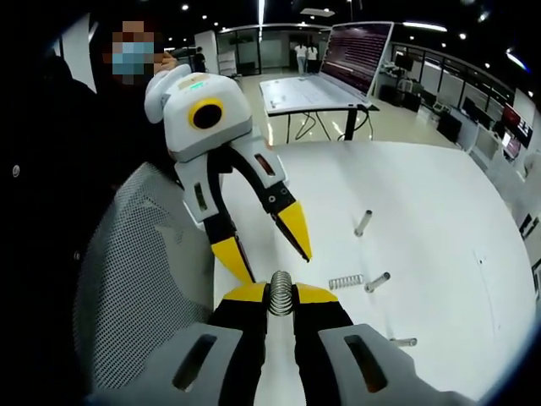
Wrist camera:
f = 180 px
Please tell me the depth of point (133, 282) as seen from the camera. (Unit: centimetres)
15.3
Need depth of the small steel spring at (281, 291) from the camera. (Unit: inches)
4.2
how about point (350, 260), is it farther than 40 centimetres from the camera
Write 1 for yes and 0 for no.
0
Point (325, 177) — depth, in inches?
15.6
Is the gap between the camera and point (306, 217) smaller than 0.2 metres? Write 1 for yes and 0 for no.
0
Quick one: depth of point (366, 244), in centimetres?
27.9
